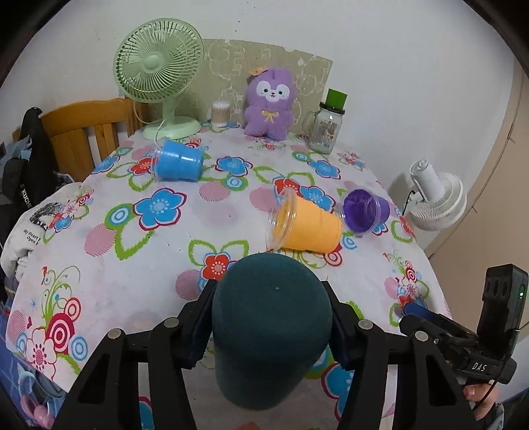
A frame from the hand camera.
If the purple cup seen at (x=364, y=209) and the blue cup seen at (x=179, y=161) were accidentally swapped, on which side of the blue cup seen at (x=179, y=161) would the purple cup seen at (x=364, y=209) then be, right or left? Left.
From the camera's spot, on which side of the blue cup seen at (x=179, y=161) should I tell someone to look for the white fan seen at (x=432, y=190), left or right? Right.
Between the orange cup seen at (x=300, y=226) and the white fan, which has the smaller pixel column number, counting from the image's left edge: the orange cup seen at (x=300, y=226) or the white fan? The orange cup.
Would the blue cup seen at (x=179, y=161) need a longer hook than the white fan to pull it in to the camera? No.
